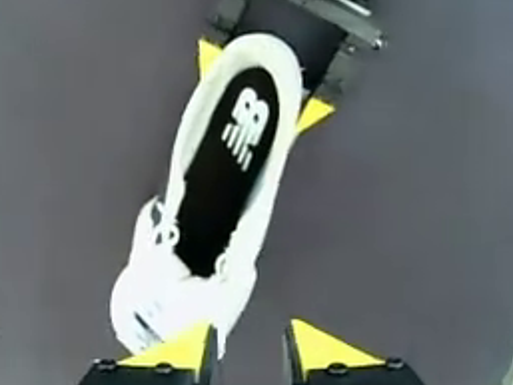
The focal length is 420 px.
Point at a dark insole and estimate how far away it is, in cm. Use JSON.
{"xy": [232, 152], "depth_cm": 32.8}
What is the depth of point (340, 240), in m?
0.377
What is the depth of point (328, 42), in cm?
36.8
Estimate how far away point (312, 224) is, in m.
0.376
